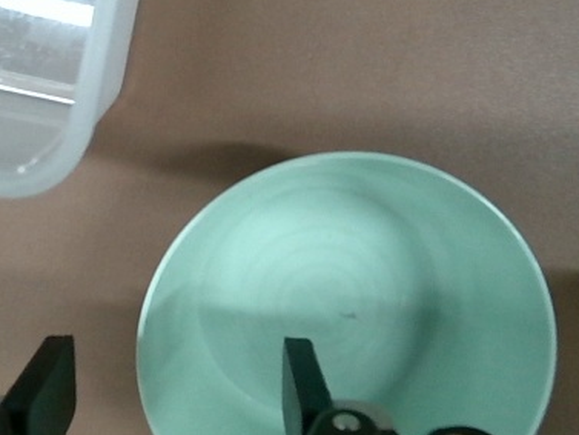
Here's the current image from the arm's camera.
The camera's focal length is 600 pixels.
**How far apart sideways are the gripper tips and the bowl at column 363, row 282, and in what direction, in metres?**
Right by 0.063 metres

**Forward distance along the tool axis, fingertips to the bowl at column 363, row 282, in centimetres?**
4.9 centimetres

